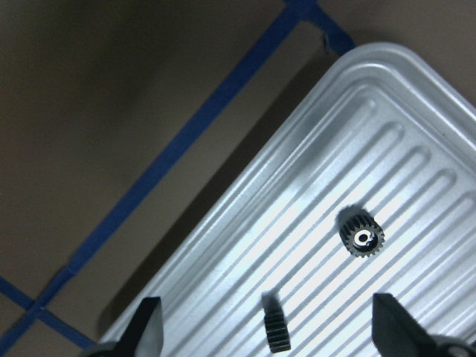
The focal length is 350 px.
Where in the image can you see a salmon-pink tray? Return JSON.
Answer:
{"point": null}
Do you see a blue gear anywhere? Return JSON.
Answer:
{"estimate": false}
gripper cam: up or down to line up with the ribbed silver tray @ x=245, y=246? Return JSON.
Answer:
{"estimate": "up"}
